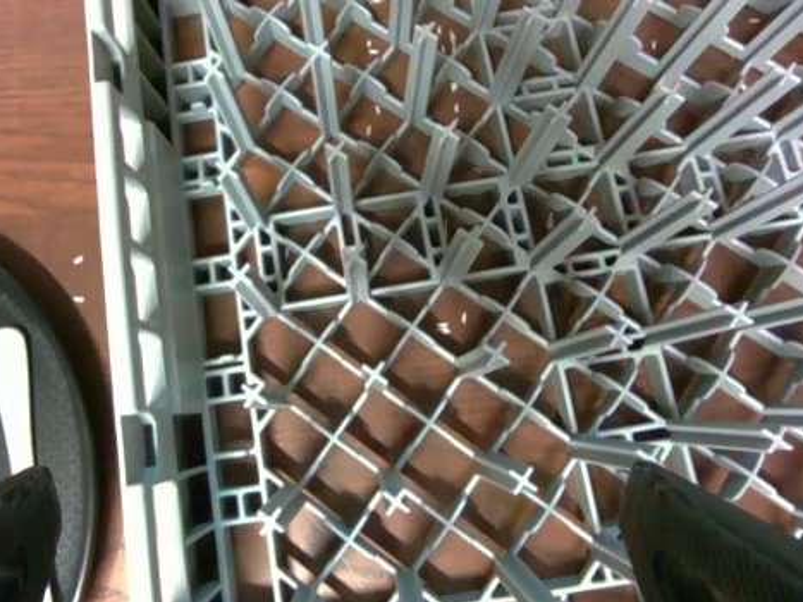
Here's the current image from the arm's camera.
the pegged grey plastic rack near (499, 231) horizontal offset from tool tip: right: 92 mm
the pegged grey plastic rack distance from viewpoint: 326 mm
